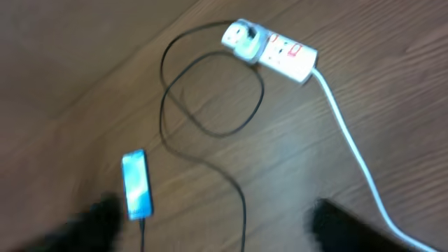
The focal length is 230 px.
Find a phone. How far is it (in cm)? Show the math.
Location: (134, 166)
Edge pixels: (132, 152), (141, 219)
Size in the image = √((141 − 132)² + (219 − 152)²) = 68 px
True size ≈ 16.3 cm
Depth = focal length × true size / size in the image = 230 × 16.3 / 68 = 55.1 cm
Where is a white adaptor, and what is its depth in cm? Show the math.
Location: (259, 45)
Edge pixels: (262, 64), (276, 33)
Size in the image = √((276 − 262)² + (64 − 33)²) = 34 px
True size ≈ 6.7 cm
Depth = focal length × true size / size in the image = 230 × 6.7 / 34 = 45.3 cm
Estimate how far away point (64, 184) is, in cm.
67.6
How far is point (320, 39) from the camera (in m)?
0.444
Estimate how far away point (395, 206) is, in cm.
35.7
